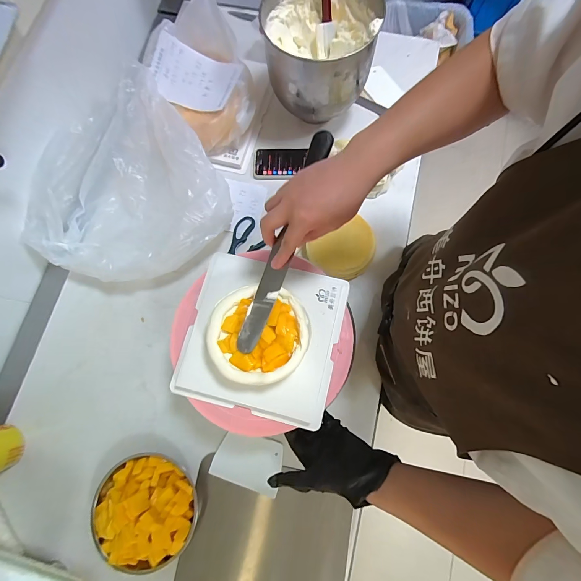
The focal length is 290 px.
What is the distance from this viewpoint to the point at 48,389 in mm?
615

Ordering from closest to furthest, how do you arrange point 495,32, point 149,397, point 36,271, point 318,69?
point 495,32 < point 318,69 < point 149,397 < point 36,271

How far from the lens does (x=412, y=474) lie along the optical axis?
390 millimetres

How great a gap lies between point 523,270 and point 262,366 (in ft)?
1.012

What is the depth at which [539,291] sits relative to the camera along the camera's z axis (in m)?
0.214

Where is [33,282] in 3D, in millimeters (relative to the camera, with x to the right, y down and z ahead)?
(-588, -18, 668)

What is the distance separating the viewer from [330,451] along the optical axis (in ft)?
1.456

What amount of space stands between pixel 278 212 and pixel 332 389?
27.9cm

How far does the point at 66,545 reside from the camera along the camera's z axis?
0.549 meters

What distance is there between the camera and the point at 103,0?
77.0 centimetres

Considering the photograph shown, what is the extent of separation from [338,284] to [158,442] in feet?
1.497

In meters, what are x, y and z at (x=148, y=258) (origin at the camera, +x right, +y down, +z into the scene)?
(-0.275, -0.062, 0.568)

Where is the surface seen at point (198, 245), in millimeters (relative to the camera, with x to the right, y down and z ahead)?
(-184, -90, 588)

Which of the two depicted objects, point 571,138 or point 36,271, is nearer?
point 571,138

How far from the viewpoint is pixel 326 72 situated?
0.539 metres

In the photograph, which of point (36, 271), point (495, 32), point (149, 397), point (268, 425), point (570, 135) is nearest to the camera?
point (570, 135)

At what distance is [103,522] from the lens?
0.508 meters

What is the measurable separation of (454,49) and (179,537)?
1.774 m

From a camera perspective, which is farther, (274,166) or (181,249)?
(274,166)

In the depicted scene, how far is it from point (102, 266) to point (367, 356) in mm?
567

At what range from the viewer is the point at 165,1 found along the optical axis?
2.771 feet

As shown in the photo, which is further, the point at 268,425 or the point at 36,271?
the point at 36,271

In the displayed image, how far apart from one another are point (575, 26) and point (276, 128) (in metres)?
0.624
